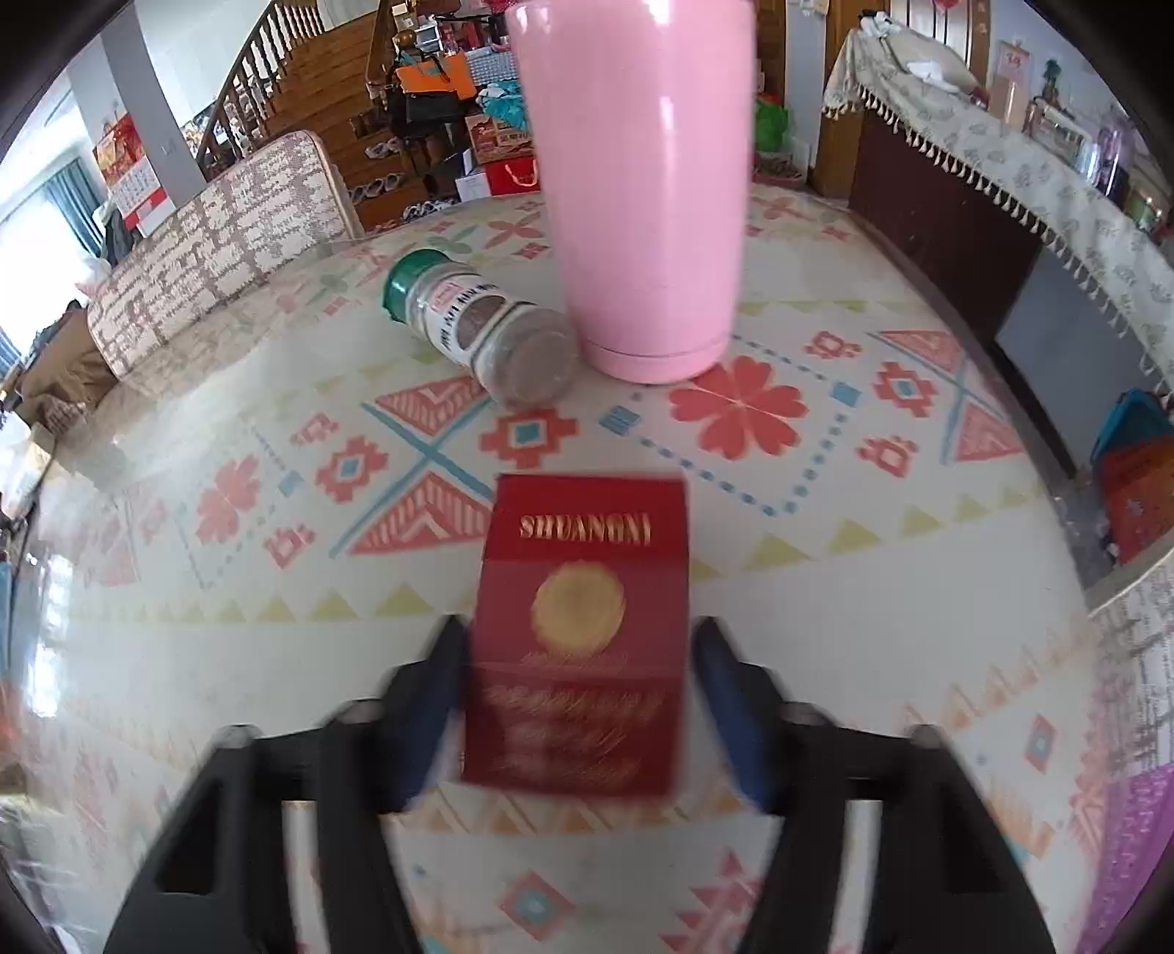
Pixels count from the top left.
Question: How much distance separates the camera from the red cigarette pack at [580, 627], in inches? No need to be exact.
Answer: 4 inches

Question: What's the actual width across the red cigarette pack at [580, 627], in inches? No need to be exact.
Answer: 2 inches

